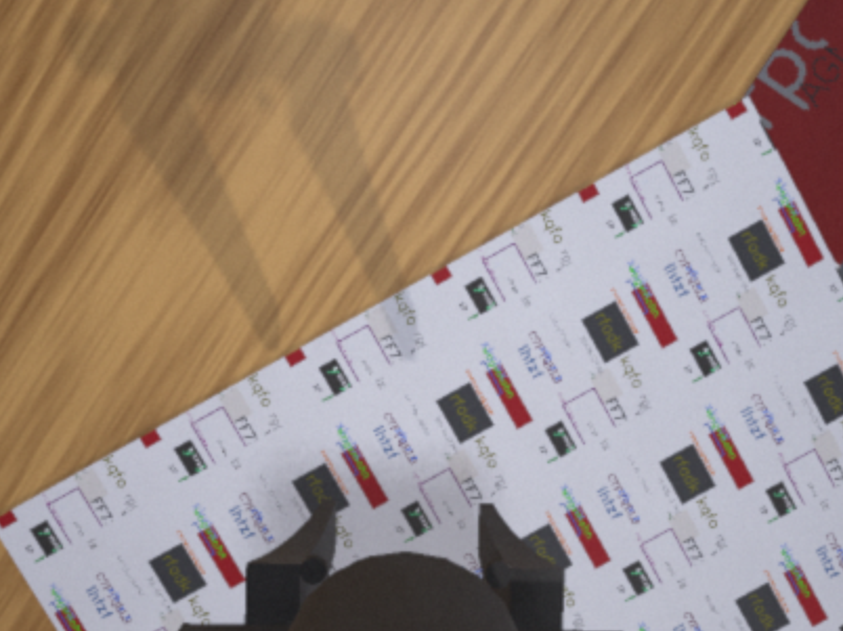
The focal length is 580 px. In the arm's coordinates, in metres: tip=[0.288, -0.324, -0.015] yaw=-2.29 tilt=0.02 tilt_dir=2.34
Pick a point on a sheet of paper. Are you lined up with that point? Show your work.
Sheet of paper: pixel (594, 424)
Going straight down, the gripper lands at: (409, 481)
Error right in the picture ≈ 0.064 m
Error up in the picture ≈ 0.021 m
Picture right, in the arm's axes = (cos(yaw), sin(yaw)) = (cos(-2.29), sin(-2.29)) = (-0.659, -0.752)
Picture up, in the arm's axes = (-sin(yaw), cos(yaw)) = (0.752, -0.659)
Move = error right * picture right + error up * picture up = 0.064 * (-0.659, -0.752) + 0.021 * (0.752, -0.659) = (-0.026, -0.062) m
Target = tip + move = (0.288, -0.324) + (-0.026, -0.062) = (0.262, -0.386) m
Distance to move = sqrt((-0.026)^2 + (-0.062)^2) = 0.067 m
Lined up (within 0.02 m)? 0.067 >= 0.02, so no
